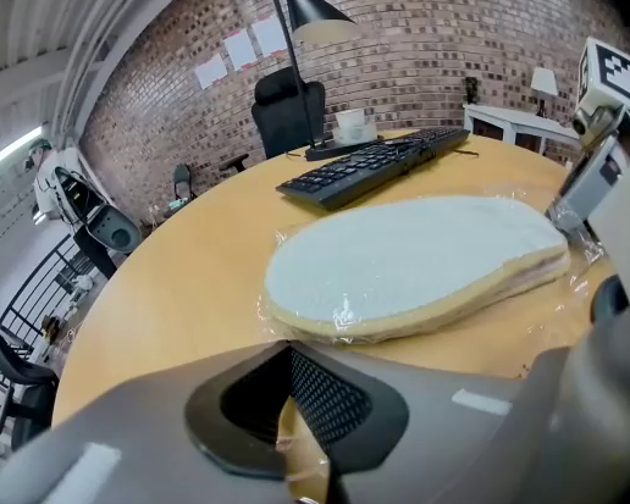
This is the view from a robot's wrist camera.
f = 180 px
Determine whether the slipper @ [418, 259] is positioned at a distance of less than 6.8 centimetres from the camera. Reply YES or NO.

NO

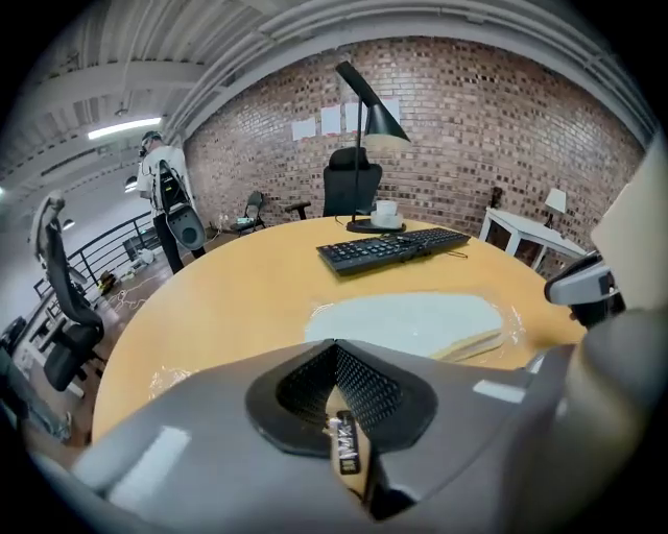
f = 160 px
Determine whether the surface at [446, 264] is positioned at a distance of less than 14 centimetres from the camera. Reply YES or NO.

NO

